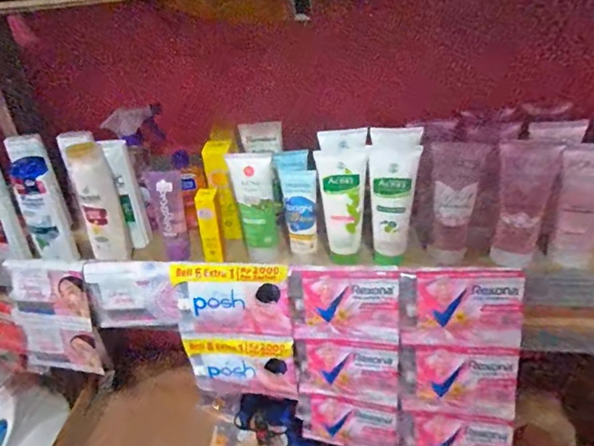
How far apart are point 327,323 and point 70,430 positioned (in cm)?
65.3

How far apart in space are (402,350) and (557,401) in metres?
0.363

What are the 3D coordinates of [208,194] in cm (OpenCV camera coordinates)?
(-11.5, -3.8, 54.9)

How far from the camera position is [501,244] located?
0.559 metres

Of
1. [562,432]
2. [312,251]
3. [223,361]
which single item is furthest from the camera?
[562,432]

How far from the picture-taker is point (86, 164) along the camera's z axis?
1.679 feet

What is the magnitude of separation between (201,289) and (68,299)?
0.174 metres

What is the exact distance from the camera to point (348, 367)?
0.498 meters

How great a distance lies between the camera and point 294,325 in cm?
48.3

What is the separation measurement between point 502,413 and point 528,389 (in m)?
0.257

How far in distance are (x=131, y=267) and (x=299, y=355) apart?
0.216 m

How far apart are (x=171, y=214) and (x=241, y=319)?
18.1 cm

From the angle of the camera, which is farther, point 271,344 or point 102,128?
point 102,128

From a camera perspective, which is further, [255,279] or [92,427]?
[92,427]

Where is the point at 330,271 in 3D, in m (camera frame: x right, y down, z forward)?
(0.032, 0.048, 0.457)

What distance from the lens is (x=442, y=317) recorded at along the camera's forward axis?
0.455 meters

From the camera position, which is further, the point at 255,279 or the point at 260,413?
the point at 260,413

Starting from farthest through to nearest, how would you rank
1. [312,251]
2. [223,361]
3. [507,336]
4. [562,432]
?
[562,432], [312,251], [223,361], [507,336]

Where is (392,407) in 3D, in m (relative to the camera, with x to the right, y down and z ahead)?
(0.100, 0.200, 0.508)

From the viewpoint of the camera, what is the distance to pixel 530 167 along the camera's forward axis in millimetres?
508

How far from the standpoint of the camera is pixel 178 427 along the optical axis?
0.842m

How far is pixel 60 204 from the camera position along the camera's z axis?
1.896 ft

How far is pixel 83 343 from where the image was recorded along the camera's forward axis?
53.3 centimetres
